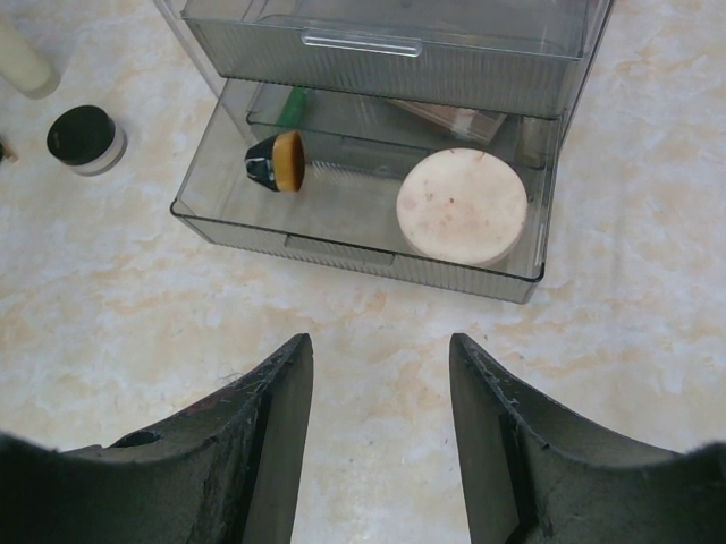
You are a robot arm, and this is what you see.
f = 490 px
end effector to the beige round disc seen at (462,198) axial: 175 mm.
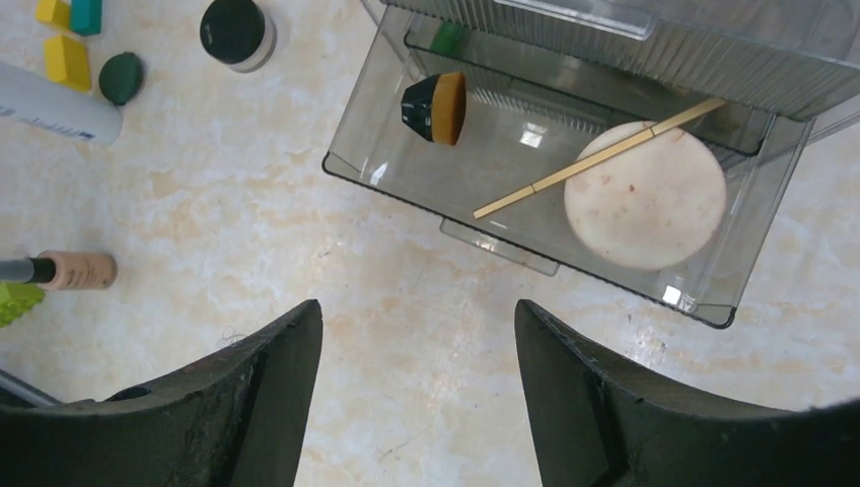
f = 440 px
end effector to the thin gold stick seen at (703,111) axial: 134 mm.
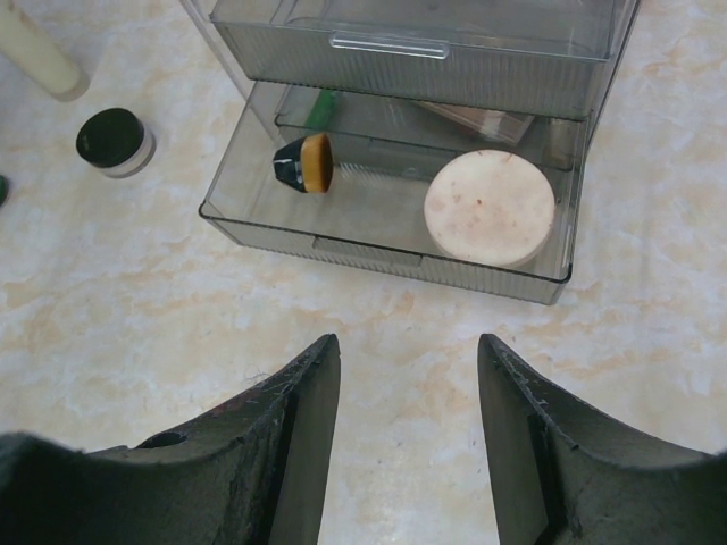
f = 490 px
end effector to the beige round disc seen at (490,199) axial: 176 mm.
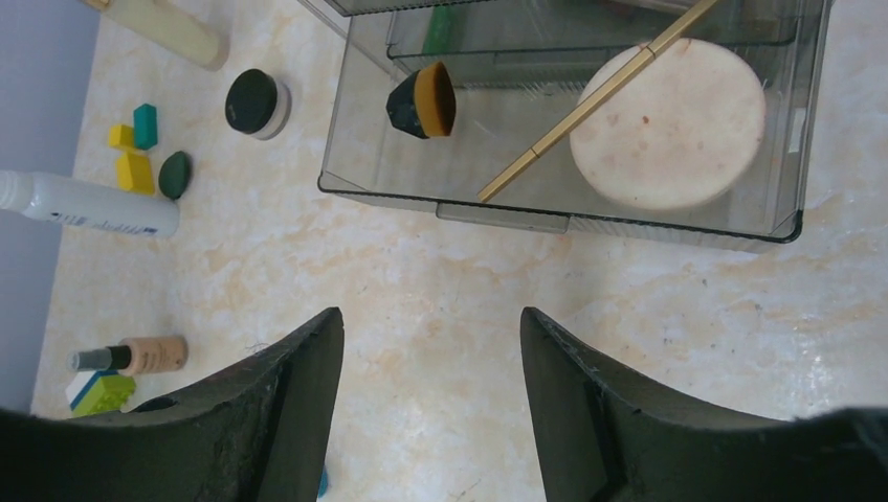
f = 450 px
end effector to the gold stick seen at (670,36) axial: 141 mm.
